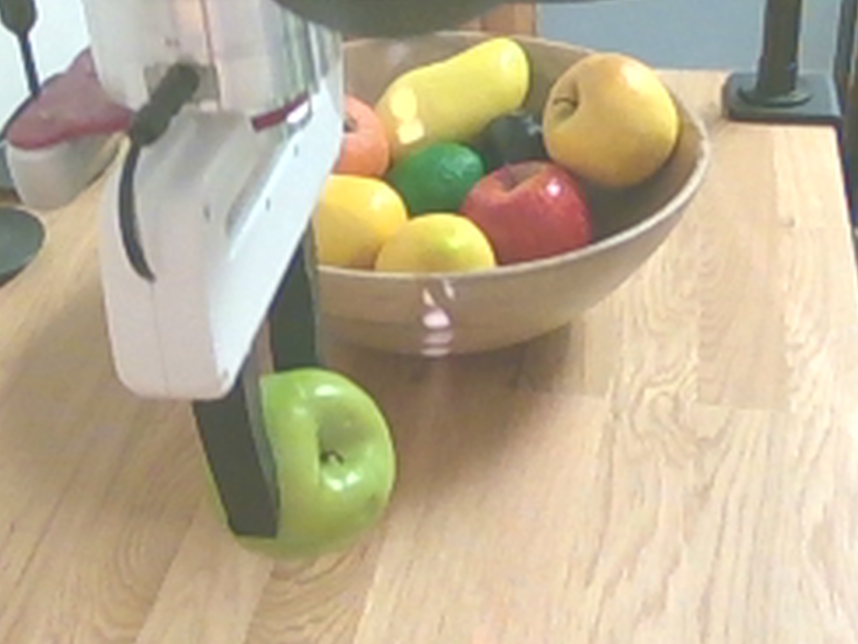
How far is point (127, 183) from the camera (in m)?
0.418
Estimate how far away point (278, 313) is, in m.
0.595
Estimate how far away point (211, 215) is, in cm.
44.2
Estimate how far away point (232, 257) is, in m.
0.465
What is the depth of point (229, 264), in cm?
46.1
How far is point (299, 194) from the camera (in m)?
0.547
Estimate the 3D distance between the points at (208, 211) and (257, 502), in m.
0.160
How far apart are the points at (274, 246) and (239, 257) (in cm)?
4.2
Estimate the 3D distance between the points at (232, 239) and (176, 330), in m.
0.039
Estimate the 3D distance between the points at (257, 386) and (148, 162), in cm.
12.3
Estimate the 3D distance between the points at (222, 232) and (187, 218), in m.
0.025
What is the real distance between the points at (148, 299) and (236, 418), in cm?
9.7
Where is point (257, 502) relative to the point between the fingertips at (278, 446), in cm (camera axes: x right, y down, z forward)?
-0.6, 1.5, -3.7
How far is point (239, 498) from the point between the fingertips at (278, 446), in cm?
4.1
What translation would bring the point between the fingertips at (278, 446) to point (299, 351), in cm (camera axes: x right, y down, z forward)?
0.8, -3.8, 1.6
